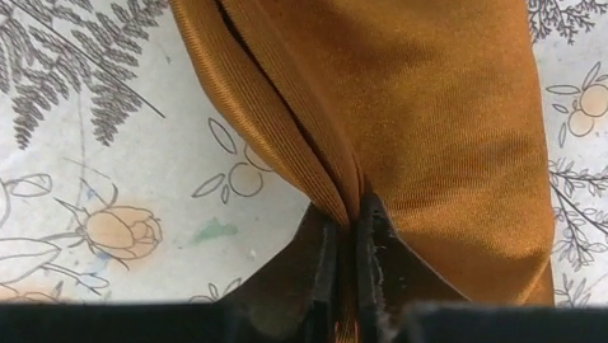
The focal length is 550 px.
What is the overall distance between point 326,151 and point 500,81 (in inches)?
2.09

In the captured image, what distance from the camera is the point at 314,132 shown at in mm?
129

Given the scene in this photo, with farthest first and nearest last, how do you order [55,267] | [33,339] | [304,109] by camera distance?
[55,267] → [304,109] → [33,339]

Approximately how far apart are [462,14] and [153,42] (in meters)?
0.077

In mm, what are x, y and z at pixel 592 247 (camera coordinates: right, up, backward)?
(92, -24, -170)

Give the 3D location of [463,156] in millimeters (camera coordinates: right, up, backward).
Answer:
(44, 4, -148)

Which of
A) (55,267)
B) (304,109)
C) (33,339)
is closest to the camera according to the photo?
(33,339)

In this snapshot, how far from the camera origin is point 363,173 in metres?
0.143

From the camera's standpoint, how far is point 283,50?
131 mm

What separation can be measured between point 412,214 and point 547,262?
0.051 meters

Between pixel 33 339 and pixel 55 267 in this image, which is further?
pixel 55 267

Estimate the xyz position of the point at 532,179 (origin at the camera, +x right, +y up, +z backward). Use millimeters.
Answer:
(66, -2, -155)

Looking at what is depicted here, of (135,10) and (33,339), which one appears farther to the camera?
(135,10)

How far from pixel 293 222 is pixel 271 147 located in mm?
33

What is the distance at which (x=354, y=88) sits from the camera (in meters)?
0.139

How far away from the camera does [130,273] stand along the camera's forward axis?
156mm

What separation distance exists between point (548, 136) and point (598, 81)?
21 millimetres

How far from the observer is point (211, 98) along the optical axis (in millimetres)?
139

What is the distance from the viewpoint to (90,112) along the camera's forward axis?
0.455ft

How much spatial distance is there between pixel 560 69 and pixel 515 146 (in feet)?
0.082

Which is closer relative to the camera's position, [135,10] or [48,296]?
[135,10]

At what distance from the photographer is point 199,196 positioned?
0.149 meters

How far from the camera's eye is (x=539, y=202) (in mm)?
158
